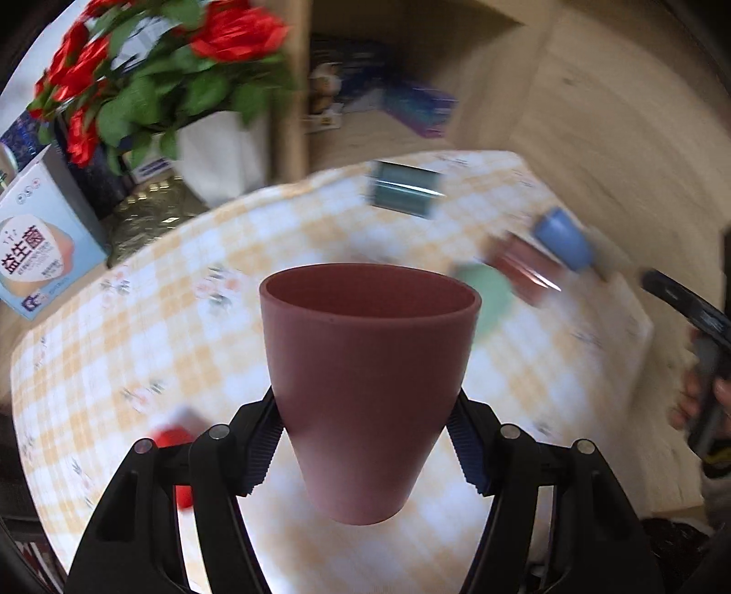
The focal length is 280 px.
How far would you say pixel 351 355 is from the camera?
0.064 metres

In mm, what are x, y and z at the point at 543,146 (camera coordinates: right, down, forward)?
(419, -364, 480)

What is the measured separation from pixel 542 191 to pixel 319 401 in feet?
2.195

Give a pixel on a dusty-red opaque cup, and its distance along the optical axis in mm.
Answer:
[366,379], 67 mm

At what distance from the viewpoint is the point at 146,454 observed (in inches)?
2.21

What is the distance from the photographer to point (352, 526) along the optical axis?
0.201 metres

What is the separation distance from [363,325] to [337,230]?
1.054 ft

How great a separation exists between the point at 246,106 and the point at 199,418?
0.307 m

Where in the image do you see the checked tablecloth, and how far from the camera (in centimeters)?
(136, 320), 26.8 centimeters

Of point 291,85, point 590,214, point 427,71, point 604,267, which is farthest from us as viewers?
point 427,71

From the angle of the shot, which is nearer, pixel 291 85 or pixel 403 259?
pixel 291 85

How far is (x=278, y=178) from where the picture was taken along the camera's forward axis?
0.390m

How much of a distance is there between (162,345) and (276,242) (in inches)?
7.52

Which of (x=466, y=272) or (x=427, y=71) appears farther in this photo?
(x=427, y=71)

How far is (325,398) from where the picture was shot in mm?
72

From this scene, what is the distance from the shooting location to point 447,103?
499 mm

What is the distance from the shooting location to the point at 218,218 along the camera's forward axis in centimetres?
34.8

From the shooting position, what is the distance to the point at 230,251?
0.329 metres

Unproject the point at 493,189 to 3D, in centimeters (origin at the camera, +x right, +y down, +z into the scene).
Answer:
(24.9, -21.9, 46.9)
